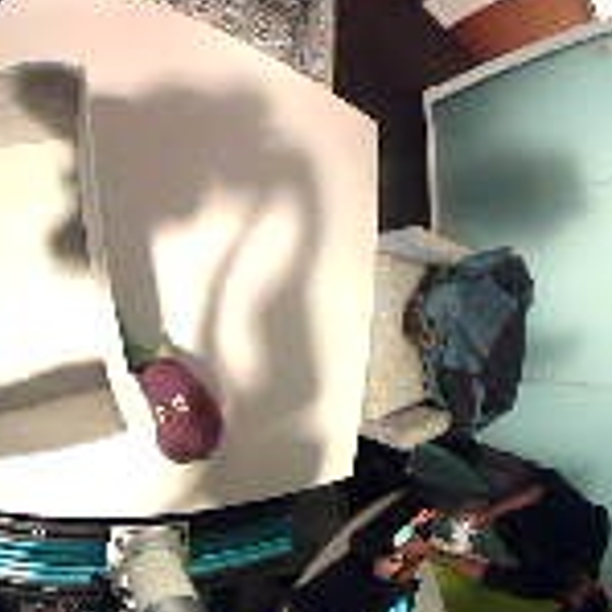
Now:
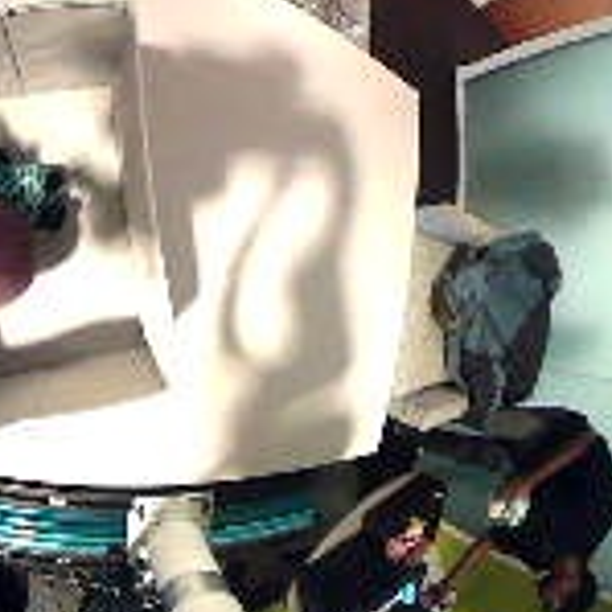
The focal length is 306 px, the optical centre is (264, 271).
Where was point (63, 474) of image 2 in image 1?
[41, 507]
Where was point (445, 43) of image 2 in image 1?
[412, 66]
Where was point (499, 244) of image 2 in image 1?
[469, 261]
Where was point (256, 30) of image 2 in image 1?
[218, 71]
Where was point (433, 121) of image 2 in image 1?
[400, 145]
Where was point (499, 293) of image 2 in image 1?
[472, 310]
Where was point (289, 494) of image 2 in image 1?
[266, 522]
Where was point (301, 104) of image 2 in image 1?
[264, 142]
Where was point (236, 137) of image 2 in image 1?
[198, 177]
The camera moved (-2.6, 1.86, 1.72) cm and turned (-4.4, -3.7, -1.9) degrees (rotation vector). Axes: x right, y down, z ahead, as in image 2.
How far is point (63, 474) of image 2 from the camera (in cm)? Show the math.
Match in image 1: (41, 507)
Lens distortion: too large to triangulate
Estimated depth ~ 29.5 cm
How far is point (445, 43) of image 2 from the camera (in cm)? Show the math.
Match in image 1: (412, 66)
Lens distortion: too large to triangulate
Estimated depth ~ 225.0 cm
